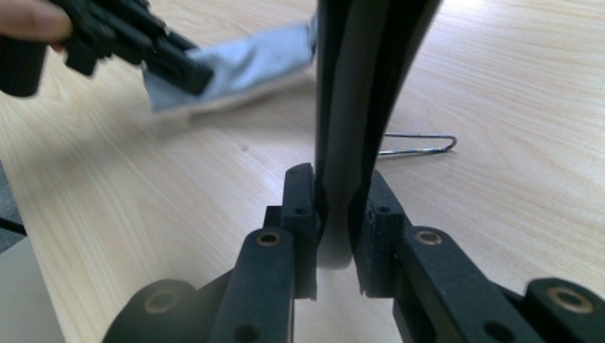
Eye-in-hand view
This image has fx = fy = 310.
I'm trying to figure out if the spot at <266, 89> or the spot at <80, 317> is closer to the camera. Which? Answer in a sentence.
That's the spot at <80, 317>.
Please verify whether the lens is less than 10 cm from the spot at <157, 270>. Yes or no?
No
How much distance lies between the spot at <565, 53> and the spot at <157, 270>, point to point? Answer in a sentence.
The distance is about 31.1 cm.
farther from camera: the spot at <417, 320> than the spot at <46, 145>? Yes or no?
No
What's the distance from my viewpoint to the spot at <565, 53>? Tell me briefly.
Estimated at 22.0 cm.
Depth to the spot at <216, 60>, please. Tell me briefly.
21.6 cm or so.
